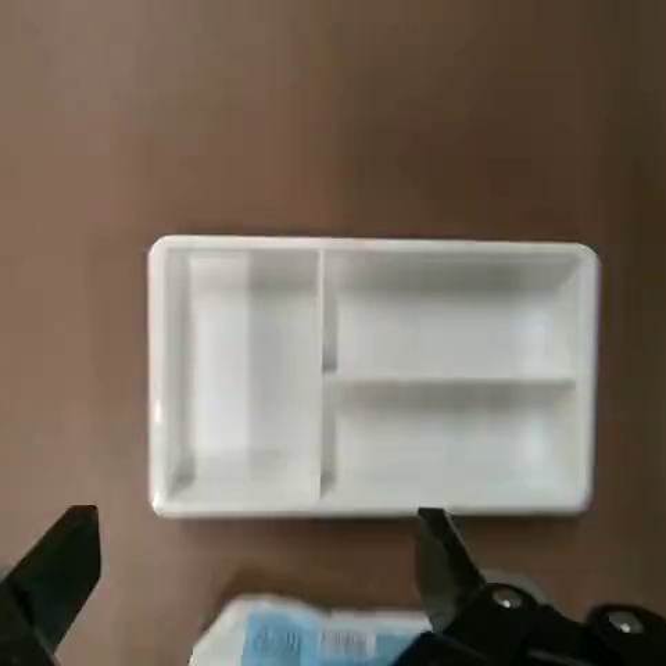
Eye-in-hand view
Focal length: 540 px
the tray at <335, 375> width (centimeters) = 14.8
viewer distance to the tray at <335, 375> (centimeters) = 31.1
